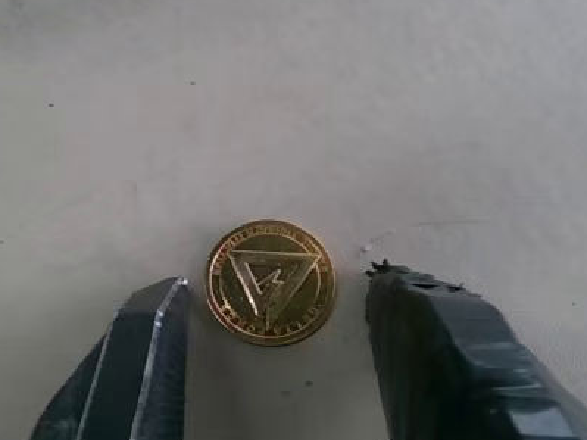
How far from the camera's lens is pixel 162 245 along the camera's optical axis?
10.8 centimetres

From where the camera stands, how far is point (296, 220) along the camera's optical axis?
11.1 cm

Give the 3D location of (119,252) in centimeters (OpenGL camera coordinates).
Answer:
(-3.3, -0.6, -10.7)

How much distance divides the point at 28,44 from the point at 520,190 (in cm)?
10.6

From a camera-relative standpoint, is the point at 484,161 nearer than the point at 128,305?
No

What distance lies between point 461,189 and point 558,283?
0.079 ft

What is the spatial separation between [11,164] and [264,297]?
0.192 feet

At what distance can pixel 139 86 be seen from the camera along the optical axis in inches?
4.76

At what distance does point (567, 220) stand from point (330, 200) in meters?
0.044

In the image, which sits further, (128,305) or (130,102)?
(130,102)

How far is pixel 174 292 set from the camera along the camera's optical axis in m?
0.086

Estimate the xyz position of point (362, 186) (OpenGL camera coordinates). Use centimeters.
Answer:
(1.3, 0.6, -11.5)

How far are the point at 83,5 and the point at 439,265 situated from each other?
0.094 metres

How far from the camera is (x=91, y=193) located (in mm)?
112

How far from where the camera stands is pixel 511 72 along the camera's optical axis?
0.414 ft

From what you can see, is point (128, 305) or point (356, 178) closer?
point (128, 305)

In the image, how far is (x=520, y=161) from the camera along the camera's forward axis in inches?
4.67

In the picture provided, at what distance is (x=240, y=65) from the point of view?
0.124 meters

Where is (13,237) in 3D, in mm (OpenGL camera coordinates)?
(-54, -3, -107)

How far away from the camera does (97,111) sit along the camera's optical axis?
0.118 metres

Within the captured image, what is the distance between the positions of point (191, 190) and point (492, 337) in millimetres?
63
